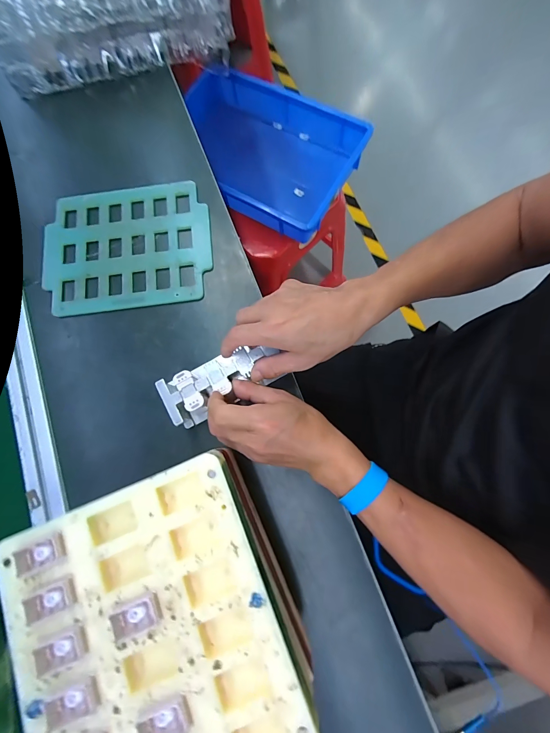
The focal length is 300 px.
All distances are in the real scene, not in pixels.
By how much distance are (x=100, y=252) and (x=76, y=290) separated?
0.06m

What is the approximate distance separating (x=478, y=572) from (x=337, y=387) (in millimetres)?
249

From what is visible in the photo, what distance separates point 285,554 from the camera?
323 mm

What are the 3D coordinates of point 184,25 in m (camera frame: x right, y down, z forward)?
(-0.135, -0.505, 0.450)

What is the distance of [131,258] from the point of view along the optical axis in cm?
40.9

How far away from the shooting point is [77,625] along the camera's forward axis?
0.21m

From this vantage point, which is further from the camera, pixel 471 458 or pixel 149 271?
pixel 149 271

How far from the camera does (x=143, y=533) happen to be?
8.79 inches

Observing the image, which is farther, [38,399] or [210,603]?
[38,399]

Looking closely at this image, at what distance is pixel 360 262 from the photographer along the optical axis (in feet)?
4.91

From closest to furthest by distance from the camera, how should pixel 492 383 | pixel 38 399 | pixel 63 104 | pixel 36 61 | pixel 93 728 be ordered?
1. pixel 93 728
2. pixel 492 383
3. pixel 38 399
4. pixel 36 61
5. pixel 63 104

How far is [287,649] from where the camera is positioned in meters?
0.20

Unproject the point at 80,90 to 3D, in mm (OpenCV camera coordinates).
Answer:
(-313, -445, 491)

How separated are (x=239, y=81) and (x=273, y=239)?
40.0 centimetres

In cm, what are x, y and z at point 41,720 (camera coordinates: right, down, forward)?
(-15.3, 23.2, 19.9)

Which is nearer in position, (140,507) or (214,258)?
(140,507)

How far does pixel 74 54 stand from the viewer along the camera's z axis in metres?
0.45

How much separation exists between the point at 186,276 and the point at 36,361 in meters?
0.22

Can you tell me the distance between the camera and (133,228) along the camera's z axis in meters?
0.42

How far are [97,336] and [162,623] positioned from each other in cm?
31.8

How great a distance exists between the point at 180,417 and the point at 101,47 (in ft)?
1.86

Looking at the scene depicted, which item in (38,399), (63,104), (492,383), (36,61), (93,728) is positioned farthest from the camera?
(63,104)

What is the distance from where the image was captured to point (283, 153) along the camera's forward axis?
2.399 feet
